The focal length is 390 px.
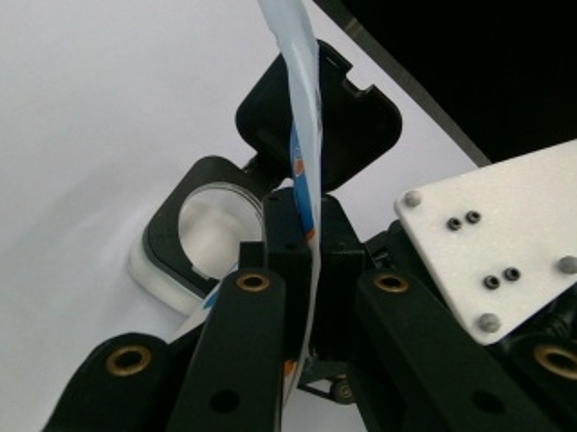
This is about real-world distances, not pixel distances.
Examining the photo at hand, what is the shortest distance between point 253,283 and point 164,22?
332mm

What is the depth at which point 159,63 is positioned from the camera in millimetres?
319

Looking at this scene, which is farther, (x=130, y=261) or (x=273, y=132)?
(x=130, y=261)

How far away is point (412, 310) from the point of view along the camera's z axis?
6.9 cm

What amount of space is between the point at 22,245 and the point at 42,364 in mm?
73

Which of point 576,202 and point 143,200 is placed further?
point 143,200

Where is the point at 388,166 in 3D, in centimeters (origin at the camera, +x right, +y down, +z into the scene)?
(10.4, -5.2, 42.2)

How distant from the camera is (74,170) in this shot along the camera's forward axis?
0.852 feet

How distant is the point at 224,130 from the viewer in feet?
1.090

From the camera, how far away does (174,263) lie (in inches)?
7.66

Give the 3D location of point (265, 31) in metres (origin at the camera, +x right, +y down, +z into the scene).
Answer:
(-0.023, -0.186, 0.392)

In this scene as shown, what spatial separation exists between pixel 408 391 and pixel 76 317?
23.5 cm

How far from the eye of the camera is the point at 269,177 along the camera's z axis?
24.1 centimetres

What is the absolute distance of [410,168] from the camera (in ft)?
1.439

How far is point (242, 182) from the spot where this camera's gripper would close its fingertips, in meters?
0.123

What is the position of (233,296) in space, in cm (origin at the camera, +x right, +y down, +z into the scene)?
(-1.0, 1.5, 7.1)

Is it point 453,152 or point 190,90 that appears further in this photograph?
point 453,152

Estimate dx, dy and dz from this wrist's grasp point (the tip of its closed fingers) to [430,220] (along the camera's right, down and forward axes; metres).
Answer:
(0.047, 0.000, 0.027)

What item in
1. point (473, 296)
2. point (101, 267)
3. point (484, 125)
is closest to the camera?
point (473, 296)

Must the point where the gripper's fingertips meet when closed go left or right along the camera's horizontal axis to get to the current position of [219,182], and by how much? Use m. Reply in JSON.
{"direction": "left", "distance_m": 0.041}

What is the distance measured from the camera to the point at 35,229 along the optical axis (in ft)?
0.777

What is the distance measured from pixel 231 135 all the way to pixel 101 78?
111mm

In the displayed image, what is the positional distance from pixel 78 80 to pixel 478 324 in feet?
0.979

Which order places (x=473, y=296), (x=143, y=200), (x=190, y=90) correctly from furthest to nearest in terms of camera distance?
(x=190, y=90) → (x=143, y=200) → (x=473, y=296)

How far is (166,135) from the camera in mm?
303

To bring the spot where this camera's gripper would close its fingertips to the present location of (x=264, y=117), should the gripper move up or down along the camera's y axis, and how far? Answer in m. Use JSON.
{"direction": "up", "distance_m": 0.057}

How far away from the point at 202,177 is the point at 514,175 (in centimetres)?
14.8
